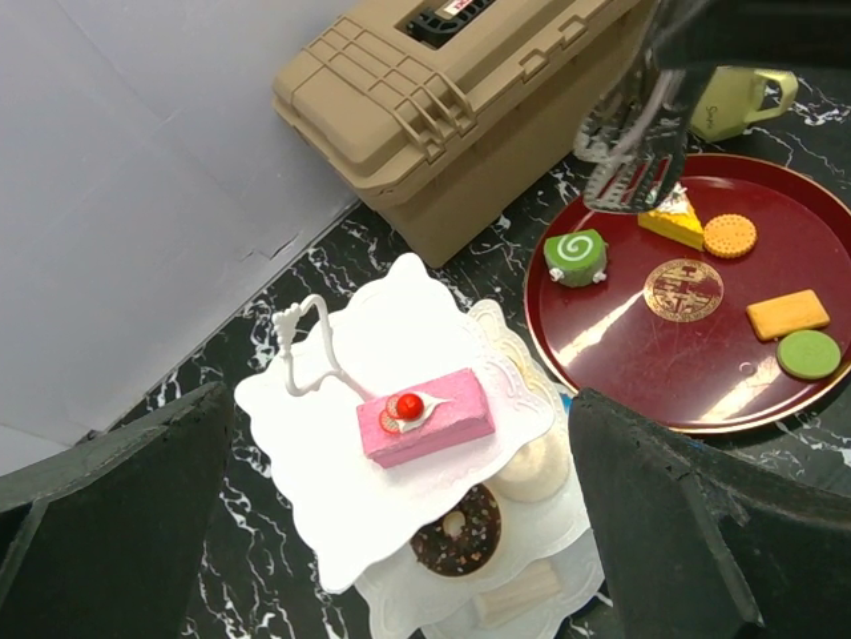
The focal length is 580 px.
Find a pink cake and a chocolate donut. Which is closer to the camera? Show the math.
Pink cake: at (459, 422), depth ≈ 28.4 cm
Chocolate donut: at (455, 539), depth ≈ 38.0 cm
Depths: 28.4 < 38.0
Closer: pink cake
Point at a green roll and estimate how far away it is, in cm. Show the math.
Pixel: (577, 249)
Edge pixels: (548, 265), (606, 254)
Size in the image = sqrt((606 - 548)^2 + (265 - 254)^2) = 59 px
Physical size ≈ 5.8 cm
Distance = focal length * physical size / size in the image = 580 * 5.8 / 59 = 57.0 cm
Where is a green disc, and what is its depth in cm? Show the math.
Pixel: (807, 346)
Edge pixels: (809, 330), (809, 380)
Size in the image = 380 - 330 = 50 px
Physical size ≈ 4.3 cm
Distance = focal length * physical size / size in the image = 580 * 4.3 / 50 = 49.9 cm
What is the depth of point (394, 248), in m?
0.732
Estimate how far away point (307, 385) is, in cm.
35.3
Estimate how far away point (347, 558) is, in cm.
29.2
